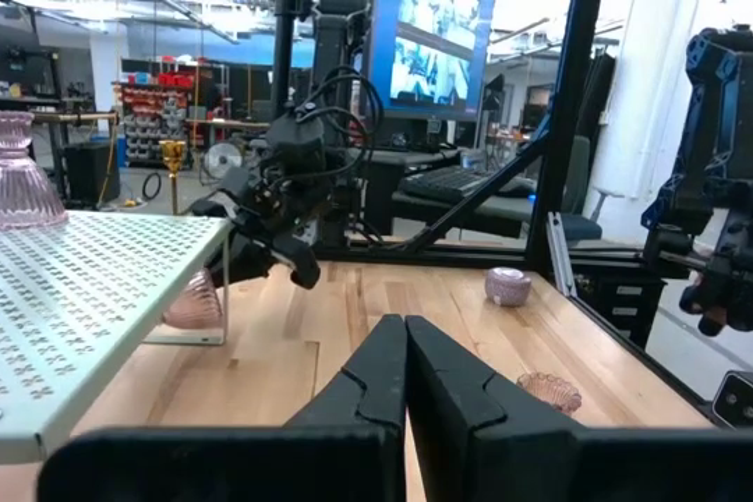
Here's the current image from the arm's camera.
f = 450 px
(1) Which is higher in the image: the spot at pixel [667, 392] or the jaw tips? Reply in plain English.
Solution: The jaw tips are higher in the image.
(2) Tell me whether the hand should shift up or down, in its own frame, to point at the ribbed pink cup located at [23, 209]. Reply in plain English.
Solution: Move down.
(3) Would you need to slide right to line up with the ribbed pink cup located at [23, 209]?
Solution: No
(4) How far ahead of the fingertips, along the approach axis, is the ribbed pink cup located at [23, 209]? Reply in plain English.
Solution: 0.217 meters along the approach axis.
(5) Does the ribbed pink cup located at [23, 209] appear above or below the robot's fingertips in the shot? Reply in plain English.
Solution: The ribbed pink cup located at [23, 209] appears above the robot's fingertips in the shot.
